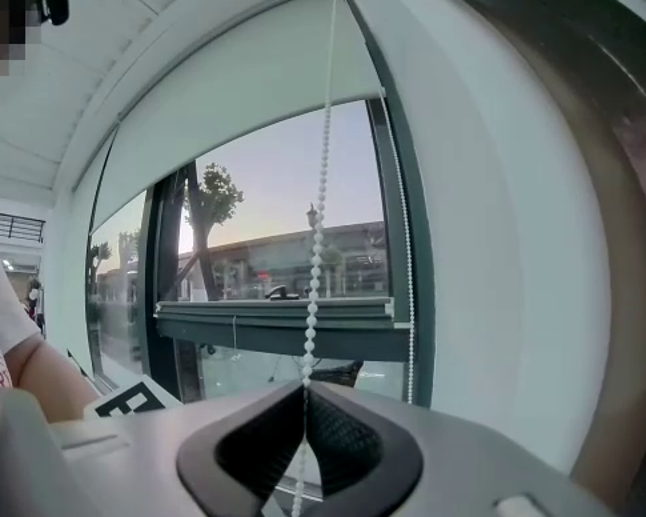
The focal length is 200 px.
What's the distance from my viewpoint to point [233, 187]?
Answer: 24.2 in.
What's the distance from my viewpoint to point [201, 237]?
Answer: 24.8 in.
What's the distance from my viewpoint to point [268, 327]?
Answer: 17.9 in.
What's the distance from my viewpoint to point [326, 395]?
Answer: 3.1 in.
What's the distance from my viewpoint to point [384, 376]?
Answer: 16.7 in.
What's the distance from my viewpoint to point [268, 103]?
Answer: 17.5 in.
